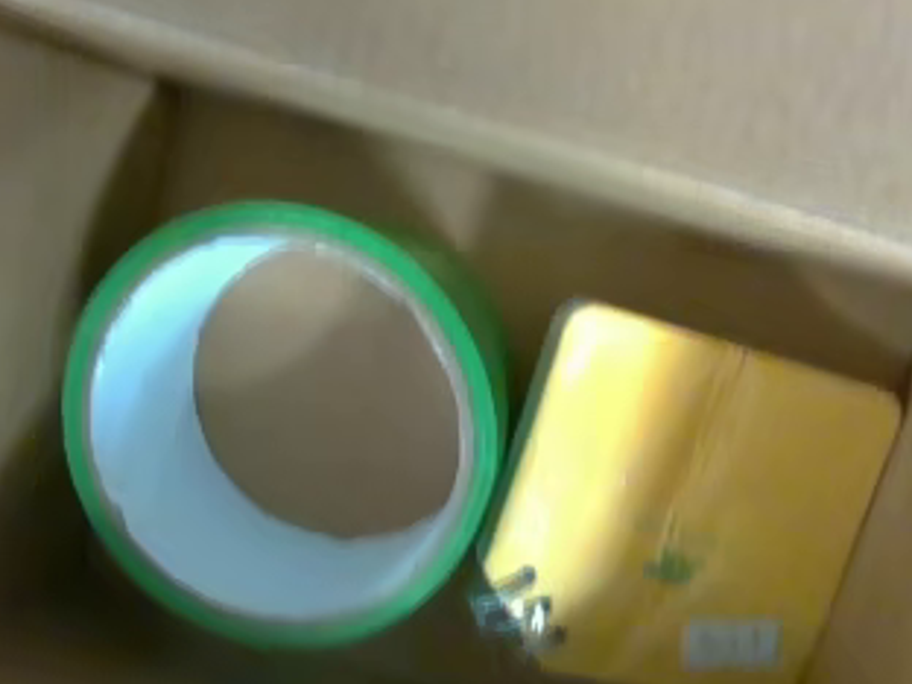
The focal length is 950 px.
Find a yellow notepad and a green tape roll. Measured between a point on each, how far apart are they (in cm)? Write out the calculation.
Yellow notepad: at (700, 460), depth: about 20.4 cm
Green tape roll: at (290, 589), depth: about 20.9 cm
Offset in the image plane: about 9.3 cm
Depth offset = 20.9 - 20.4 = 0.5 cm
Straight-line distance = sqrt(offset in the image plane^2 + depth offset^2) = sqrt(9.3^2 + 0.5^2) = 9.3 cm
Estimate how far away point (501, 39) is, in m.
0.122
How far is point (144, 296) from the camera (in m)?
0.193
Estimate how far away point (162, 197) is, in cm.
23.6
